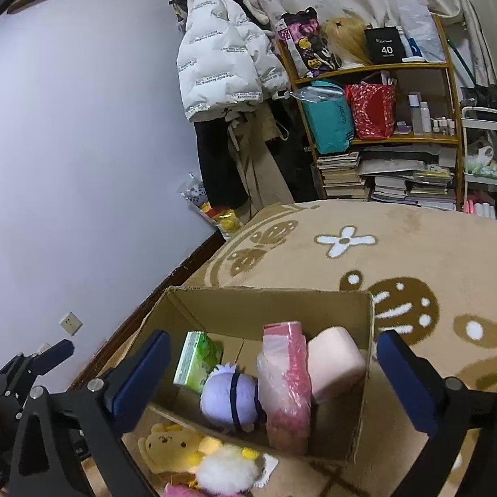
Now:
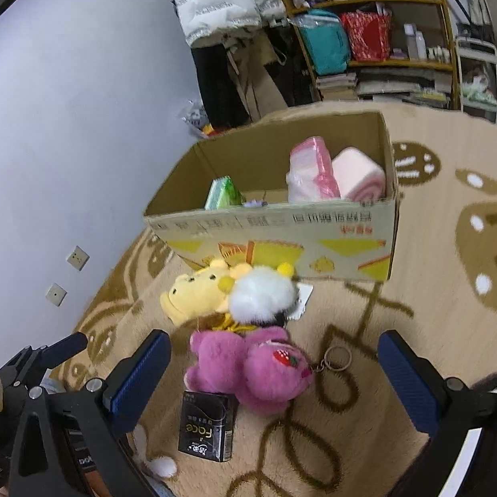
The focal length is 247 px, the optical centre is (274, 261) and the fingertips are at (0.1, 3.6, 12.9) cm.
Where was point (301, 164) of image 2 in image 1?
[273, 351]
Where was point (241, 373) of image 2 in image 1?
out of view
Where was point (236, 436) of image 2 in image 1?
out of view
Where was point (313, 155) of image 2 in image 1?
[286, 345]
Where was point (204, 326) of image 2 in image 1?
[176, 482]
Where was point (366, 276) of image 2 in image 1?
[331, 458]
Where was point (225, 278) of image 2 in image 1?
[193, 455]
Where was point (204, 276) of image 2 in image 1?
[176, 442]
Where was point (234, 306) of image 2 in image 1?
[201, 480]
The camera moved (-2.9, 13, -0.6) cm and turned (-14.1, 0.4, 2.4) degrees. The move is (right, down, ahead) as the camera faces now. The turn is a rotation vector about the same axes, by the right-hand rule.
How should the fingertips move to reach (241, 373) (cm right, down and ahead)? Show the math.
Same point in image 1: out of view, so can't triangulate
Depth ≈ 18.0 cm
Right of the camera ≈ -2.6 cm
Down from the camera ≈ 8.9 cm
From the fingertips = (right, down, depth) − fingertips = (-2.6, 8.9, 18.0) − (0.1, 3.6, 12.9) = (-2.7, 5.3, 5.1) cm
Between the fingers? no
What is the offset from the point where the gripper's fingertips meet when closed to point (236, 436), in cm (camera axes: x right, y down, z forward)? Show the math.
Same point in image 1: out of view, so can't triangulate
Depth ≈ 18.0 cm
Right of the camera ≈ -3.4 cm
Down from the camera ≈ 15.8 cm
From the fingertips = (right, down, depth) − fingertips = (-3.4, 15.8, 18.0) − (0.1, 3.6, 12.9) = (-3.5, 12.2, 5.1) cm
Between the fingers? no
